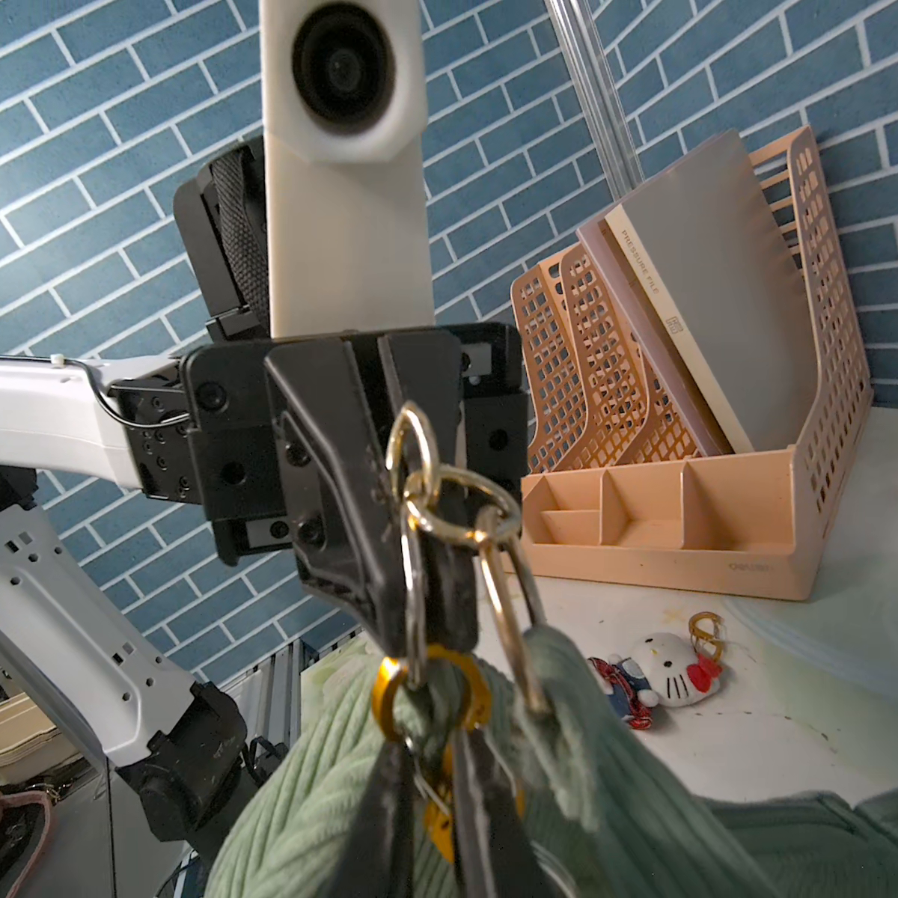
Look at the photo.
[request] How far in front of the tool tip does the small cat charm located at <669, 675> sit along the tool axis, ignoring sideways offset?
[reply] 197 mm.
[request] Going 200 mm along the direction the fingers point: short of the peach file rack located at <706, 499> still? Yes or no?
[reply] Yes.
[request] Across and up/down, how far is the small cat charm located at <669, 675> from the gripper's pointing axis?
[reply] Right 174 mm / down 196 mm.
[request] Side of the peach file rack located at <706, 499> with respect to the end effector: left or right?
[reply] Right.
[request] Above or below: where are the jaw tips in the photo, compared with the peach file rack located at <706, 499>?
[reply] Below.
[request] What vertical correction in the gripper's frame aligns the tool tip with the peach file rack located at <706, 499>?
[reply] Down 136 mm.
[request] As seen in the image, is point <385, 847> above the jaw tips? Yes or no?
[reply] No.
